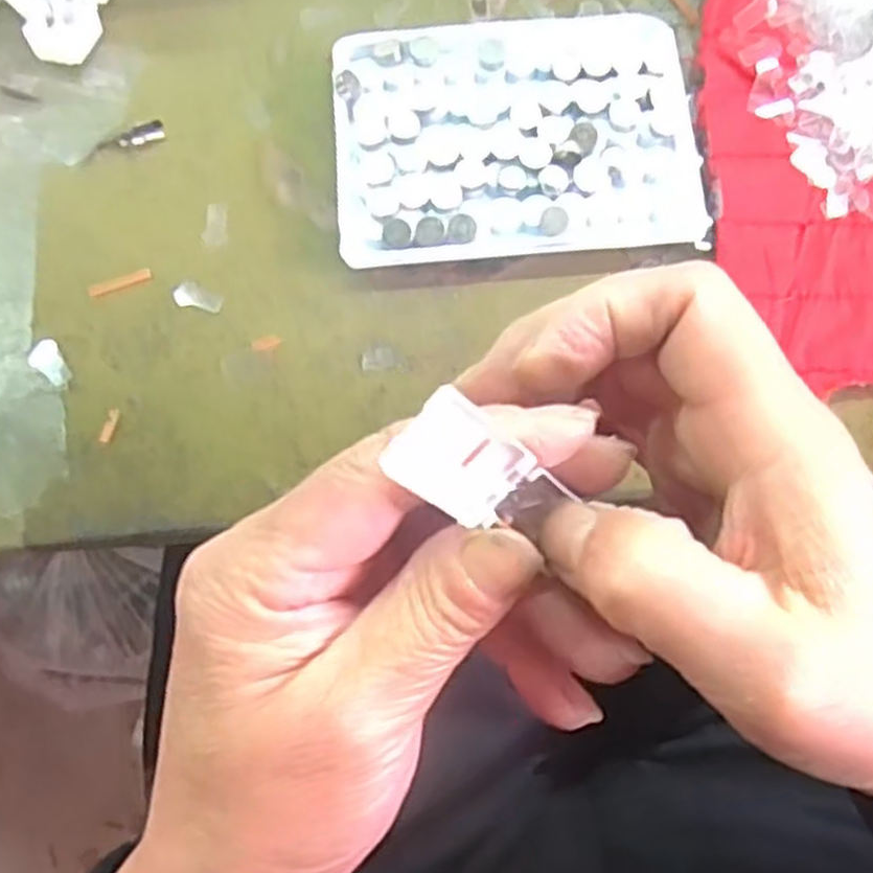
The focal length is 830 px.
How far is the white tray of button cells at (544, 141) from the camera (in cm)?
31.1
